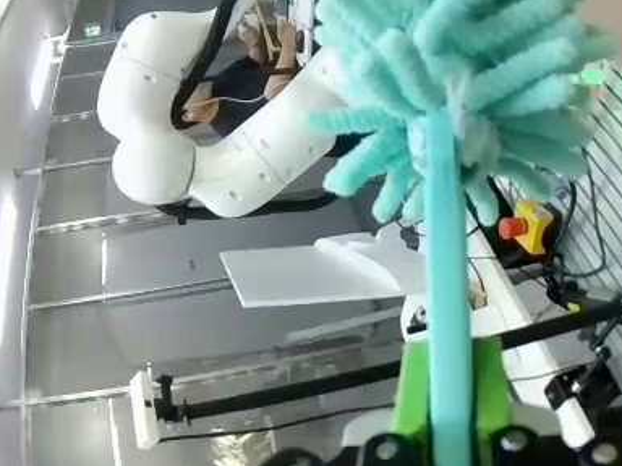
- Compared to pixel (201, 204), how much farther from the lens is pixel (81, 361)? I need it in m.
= 2.31
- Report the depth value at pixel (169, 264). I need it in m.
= 3.66
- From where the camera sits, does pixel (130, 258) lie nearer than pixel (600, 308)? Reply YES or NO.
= NO
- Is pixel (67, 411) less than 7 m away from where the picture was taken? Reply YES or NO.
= YES
